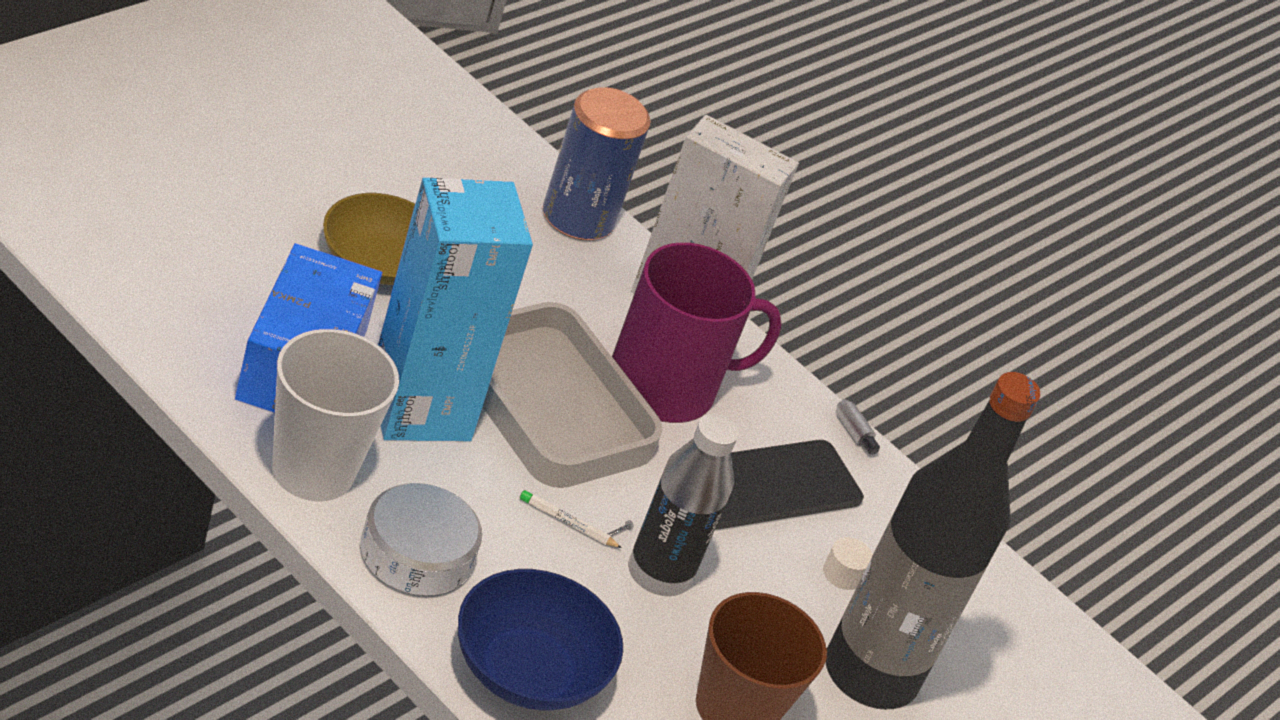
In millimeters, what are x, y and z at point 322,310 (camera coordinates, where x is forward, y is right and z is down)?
(1828, -242, -38)

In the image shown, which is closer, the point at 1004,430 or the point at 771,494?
the point at 1004,430

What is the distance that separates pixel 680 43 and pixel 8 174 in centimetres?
208.4

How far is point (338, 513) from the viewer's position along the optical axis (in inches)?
69.73

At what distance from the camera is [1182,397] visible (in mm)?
3589

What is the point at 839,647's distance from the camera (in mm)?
1769

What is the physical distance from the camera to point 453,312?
5.761 feet

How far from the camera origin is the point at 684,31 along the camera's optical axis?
3.939 m

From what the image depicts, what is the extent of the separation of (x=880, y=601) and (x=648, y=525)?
7.17 inches

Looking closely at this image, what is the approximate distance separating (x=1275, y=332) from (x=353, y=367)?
2337 millimetres

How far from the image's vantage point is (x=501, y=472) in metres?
1.846

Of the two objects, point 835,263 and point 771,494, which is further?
point 835,263

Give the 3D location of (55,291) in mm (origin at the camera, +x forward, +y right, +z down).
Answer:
(1859, -453, -53)

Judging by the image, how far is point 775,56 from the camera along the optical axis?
3957mm

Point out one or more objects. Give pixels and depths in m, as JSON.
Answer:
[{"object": "bottle", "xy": [930, 558], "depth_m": 1.668}, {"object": "cup", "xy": [760, 653], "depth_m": 1.742}]

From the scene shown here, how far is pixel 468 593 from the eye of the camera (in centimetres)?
169.5

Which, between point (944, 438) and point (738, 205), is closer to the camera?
point (738, 205)

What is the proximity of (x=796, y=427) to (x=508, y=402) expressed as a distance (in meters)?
0.256
